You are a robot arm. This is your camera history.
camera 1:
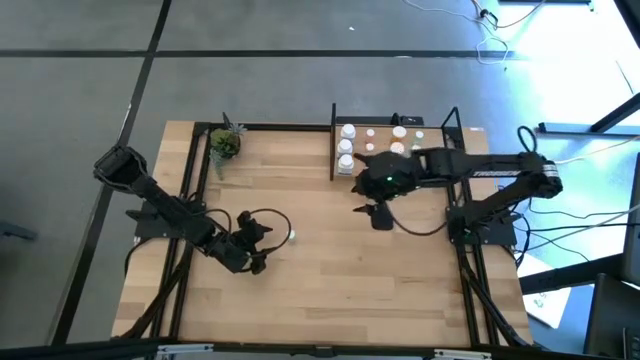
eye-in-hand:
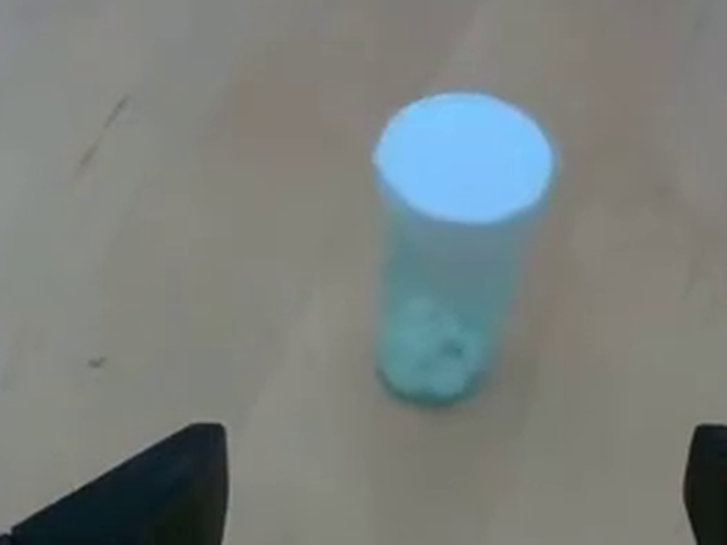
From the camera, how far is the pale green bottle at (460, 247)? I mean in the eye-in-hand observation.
13.6 centimeters
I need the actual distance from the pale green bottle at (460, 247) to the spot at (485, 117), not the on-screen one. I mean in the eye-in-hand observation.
2.2 centimeters
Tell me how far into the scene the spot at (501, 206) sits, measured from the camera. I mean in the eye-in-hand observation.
13.3 centimeters
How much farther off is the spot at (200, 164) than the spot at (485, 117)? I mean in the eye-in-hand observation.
7.4 centimeters
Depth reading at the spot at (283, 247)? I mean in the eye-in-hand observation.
20.3 centimeters
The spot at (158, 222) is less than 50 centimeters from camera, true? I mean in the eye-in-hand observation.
yep
